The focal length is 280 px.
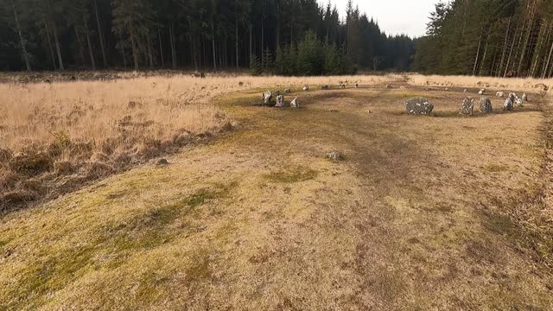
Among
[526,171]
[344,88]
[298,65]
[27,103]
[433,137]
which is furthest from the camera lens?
[298,65]

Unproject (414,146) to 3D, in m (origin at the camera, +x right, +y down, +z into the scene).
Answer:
(3.79, -0.25, 7.78)

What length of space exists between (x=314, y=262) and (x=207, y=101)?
509 inches

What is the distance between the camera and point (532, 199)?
495 cm

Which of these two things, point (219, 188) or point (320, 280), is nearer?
point (320, 280)

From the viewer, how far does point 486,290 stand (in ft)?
9.67

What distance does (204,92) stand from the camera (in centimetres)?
1839

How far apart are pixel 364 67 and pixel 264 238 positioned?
81.1m

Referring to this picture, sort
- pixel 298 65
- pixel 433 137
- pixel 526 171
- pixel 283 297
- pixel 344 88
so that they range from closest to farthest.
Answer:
pixel 283 297 → pixel 526 171 → pixel 433 137 → pixel 344 88 → pixel 298 65

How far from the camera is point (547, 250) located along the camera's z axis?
11.9 ft

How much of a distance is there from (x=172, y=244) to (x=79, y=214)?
163cm

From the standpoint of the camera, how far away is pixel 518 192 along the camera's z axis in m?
5.18

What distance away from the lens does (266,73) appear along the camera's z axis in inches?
1415

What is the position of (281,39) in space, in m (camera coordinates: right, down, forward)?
(0.96, -23.58, 57.41)

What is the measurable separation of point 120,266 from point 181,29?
4967 centimetres

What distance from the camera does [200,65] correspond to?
47781mm

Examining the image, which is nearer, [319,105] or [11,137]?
[11,137]

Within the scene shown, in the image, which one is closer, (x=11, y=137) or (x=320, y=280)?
(x=320, y=280)

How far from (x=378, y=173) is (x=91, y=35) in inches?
1999

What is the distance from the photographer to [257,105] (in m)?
13.4

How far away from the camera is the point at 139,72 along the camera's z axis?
3284 cm

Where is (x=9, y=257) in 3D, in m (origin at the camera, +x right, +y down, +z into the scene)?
(-2.97, 1.14, 3.15)

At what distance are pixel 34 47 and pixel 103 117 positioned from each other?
42.2 meters
